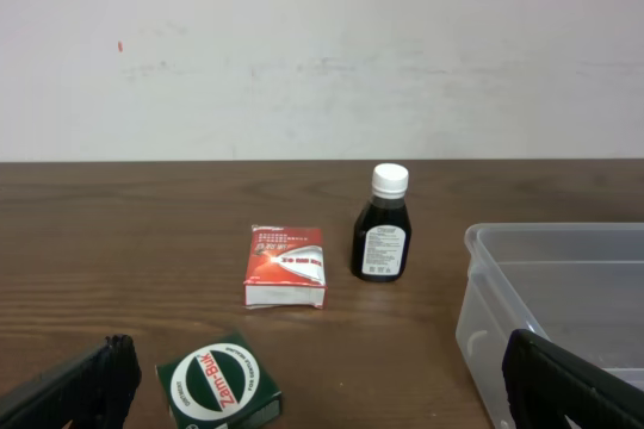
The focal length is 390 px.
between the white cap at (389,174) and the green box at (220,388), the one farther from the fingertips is the white cap.
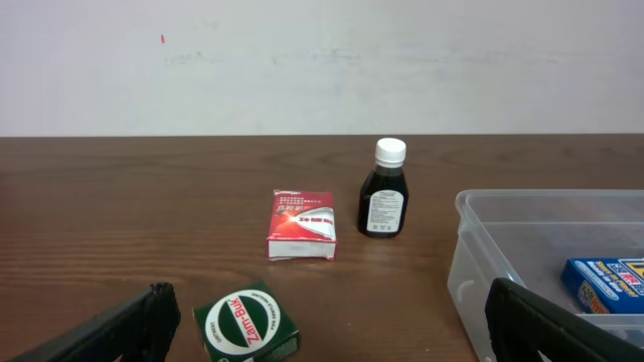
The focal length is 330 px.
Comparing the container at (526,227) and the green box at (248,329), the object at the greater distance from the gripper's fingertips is the container.
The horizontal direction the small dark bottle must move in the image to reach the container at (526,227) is right.
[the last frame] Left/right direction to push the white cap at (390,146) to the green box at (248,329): left.
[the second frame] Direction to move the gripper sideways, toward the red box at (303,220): left.
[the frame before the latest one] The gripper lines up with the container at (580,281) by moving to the right.
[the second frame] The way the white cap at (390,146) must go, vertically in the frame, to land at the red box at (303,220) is down.
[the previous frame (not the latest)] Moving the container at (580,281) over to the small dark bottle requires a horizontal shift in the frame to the left.
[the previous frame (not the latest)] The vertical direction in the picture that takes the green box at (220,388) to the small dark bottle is up.
